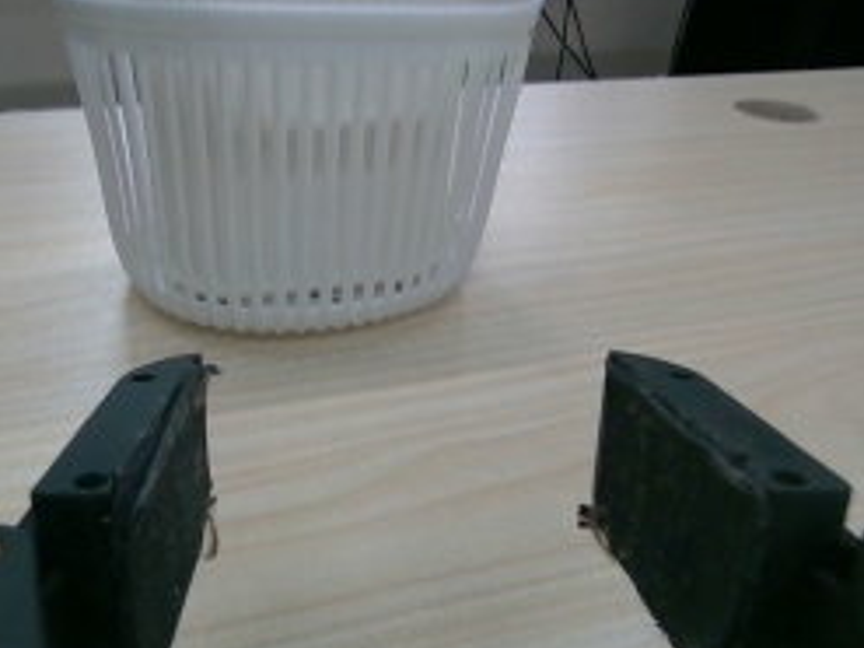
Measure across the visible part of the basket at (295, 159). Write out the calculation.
Real size: about 12.3 cm
Edge pixels: (89, 133), (508, 133)
Size in the image = 508 - 89 = 419 px
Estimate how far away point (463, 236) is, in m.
0.244
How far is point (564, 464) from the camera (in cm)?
19.5
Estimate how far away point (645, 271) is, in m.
0.290
